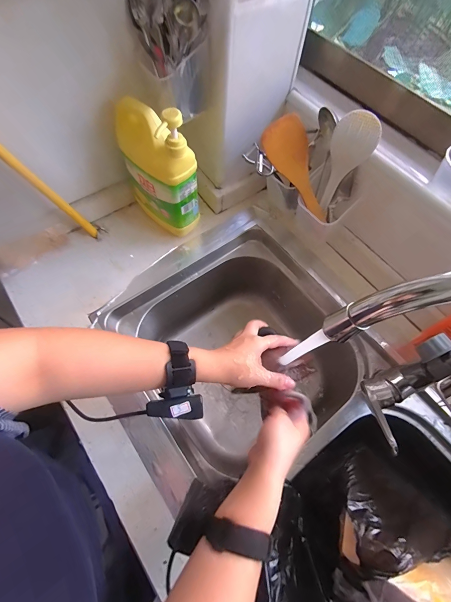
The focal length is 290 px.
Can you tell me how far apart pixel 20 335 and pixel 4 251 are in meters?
0.345

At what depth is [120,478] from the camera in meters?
0.427

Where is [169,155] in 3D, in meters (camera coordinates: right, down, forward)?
(-0.084, -0.218, 0.437)

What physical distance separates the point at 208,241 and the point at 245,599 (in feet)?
1.767

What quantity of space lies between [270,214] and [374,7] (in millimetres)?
394

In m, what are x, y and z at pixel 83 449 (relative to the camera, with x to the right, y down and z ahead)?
(-0.215, 0.225, 0.441)

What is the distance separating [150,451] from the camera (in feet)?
1.500

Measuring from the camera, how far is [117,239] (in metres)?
0.614

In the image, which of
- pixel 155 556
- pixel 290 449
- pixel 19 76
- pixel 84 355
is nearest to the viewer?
pixel 84 355

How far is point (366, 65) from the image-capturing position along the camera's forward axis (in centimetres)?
53.8

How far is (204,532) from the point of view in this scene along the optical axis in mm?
306

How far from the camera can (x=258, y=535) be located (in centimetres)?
29.2

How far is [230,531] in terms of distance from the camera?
0.289 meters

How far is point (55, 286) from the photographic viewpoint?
55.8cm

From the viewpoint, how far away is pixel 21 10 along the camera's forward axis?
1.183 ft

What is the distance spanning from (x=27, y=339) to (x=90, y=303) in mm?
266

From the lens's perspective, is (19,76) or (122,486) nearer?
(122,486)

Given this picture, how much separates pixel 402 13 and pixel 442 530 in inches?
34.79

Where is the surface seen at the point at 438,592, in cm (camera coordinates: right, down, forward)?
(22.0, 30.0, 30.0)

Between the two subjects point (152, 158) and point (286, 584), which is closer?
point (286, 584)

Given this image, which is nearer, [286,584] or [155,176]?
[286,584]

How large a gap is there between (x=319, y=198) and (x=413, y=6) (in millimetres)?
418

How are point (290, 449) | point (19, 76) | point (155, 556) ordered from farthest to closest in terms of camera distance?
point (19, 76) → point (155, 556) → point (290, 449)
